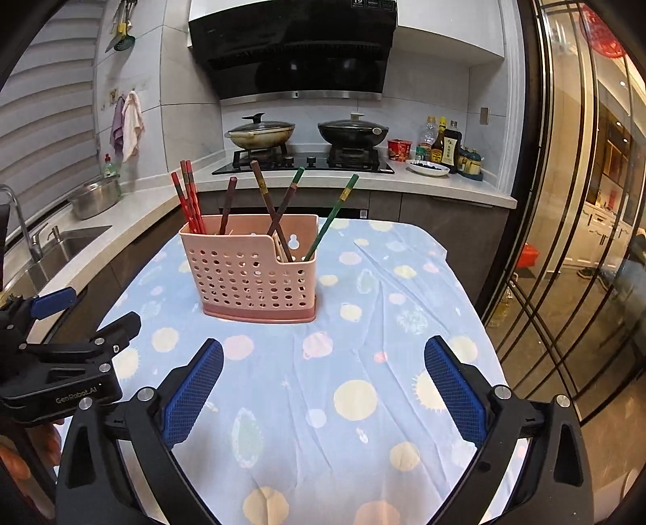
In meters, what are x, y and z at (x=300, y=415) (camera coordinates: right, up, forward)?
(-0.027, -0.161, 0.247)

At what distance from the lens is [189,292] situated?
16.11 inches

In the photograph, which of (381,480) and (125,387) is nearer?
(381,480)

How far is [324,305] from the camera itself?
15.63 inches

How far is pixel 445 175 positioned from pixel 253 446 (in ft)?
3.849

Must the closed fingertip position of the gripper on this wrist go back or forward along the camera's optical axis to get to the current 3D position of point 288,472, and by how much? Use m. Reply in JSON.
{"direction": "forward", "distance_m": 0.061}

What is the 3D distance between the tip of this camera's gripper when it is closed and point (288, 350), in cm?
21.0

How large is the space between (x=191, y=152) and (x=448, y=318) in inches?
48.12

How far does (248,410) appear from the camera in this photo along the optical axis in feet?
0.810

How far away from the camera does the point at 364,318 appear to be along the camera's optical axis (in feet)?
1.228

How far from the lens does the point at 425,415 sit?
0.242m

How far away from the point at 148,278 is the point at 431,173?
1026mm

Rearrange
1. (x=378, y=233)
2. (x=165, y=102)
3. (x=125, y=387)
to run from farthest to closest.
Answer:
(x=165, y=102)
(x=378, y=233)
(x=125, y=387)

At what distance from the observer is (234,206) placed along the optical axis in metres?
0.918

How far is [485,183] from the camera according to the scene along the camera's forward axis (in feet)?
3.119

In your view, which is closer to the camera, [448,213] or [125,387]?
[125,387]

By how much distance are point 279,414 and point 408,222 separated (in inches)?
33.16

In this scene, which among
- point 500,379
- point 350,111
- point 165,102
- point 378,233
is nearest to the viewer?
point 500,379

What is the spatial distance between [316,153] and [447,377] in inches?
53.33

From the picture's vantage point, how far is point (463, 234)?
36.34 inches

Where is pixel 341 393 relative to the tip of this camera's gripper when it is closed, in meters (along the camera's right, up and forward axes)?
(0.019, -0.107, 0.143)

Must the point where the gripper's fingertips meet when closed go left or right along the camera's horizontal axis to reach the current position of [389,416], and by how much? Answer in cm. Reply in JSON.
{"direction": "right", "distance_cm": 7.3}

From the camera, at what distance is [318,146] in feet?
4.224

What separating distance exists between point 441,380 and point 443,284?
1.295 ft

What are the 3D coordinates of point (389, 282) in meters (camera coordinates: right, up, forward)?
(0.119, -0.021, 0.447)

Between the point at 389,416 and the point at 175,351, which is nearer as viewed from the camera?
the point at 389,416

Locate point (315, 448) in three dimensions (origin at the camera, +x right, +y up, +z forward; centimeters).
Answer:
(-0.9, -18.5, 21.5)
